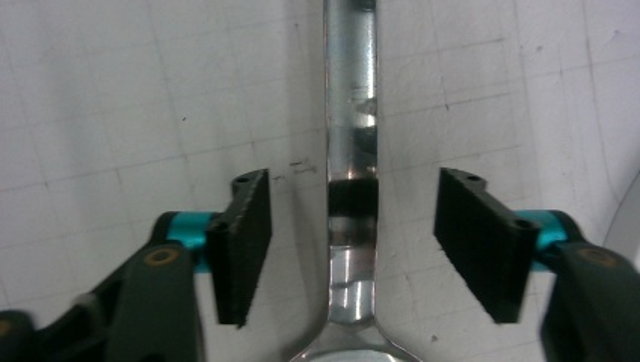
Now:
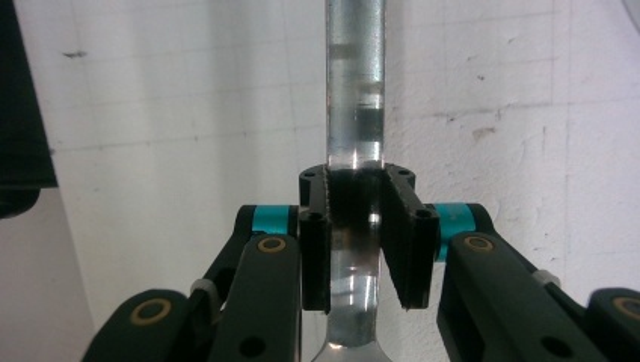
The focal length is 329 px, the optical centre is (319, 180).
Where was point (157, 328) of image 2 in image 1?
on the gripper
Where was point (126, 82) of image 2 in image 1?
out of view
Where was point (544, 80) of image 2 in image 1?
out of view
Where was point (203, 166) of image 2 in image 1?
out of view
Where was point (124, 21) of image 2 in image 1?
out of view
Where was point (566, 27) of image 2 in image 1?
out of view
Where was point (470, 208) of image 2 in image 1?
on the gripper
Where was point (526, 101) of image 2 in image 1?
out of view
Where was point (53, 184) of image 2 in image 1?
out of view
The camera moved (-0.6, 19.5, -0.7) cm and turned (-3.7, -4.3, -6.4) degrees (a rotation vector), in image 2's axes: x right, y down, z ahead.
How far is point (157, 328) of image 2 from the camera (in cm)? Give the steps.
In image 1: it moves with the camera, so can't triangulate
Depth ≈ 5.0 cm
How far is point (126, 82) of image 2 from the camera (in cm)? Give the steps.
In image 1: out of view, so can't triangulate
Depth ≈ 15.2 cm
